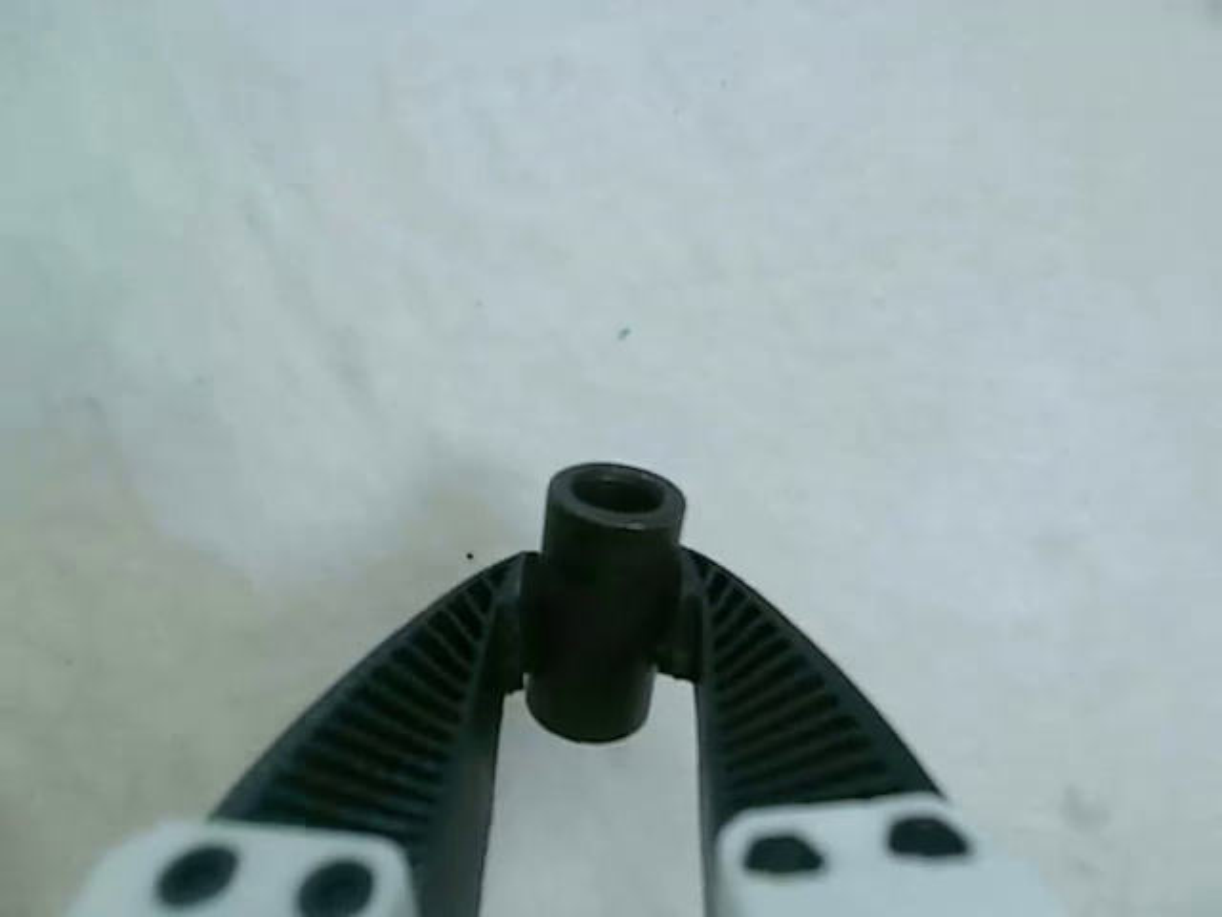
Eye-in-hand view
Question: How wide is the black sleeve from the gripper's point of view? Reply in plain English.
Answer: The breadth of the black sleeve is about 24 mm.

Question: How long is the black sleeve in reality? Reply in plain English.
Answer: In the real world, the longest dimension of the black sleeve is about 41 mm.

